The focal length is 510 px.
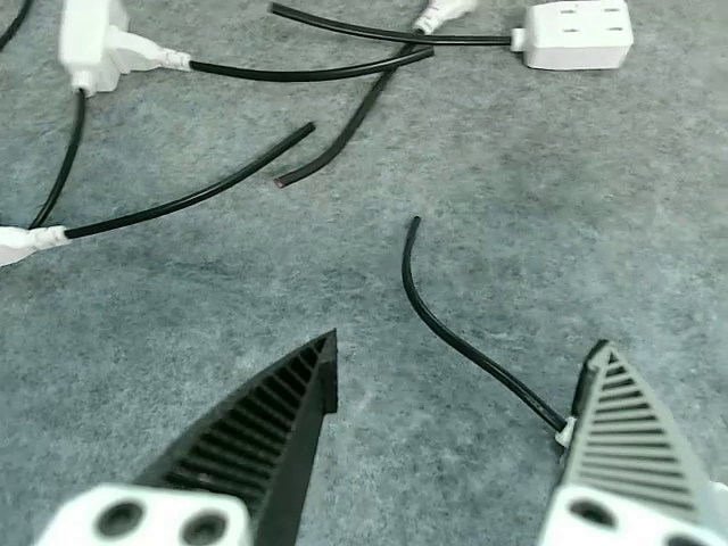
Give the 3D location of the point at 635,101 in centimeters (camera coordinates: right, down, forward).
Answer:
(13.9, -8.8, 26.5)

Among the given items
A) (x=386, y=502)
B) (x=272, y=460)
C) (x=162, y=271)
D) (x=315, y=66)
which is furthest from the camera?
(x=315, y=66)

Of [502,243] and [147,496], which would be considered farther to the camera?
[502,243]

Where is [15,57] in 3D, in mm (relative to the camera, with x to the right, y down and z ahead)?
(-189, -117, 277)

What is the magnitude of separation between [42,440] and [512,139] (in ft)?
0.827

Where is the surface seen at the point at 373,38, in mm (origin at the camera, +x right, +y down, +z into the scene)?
(5, -120, 263)

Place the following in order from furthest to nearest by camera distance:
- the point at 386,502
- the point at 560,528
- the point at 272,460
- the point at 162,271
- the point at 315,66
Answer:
1. the point at 315,66
2. the point at 162,271
3. the point at 386,502
4. the point at 272,460
5. the point at 560,528

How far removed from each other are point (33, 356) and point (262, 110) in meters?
0.156

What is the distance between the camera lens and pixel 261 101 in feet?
0.873

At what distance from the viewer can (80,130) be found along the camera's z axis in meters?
0.256

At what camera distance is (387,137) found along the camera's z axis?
0.259 metres

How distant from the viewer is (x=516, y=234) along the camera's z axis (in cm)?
24.1

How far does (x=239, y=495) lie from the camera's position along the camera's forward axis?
80 mm

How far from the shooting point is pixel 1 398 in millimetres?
218

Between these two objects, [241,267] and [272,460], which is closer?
[272,460]

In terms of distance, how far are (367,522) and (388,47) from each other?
9.10 inches

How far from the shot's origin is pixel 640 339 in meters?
0.224

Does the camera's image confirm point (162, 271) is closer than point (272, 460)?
No

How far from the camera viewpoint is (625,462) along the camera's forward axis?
3.32 inches

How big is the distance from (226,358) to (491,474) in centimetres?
12.0

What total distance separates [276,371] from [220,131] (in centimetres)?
18.4

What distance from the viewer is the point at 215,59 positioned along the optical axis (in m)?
0.275

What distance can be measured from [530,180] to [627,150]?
0.052 m
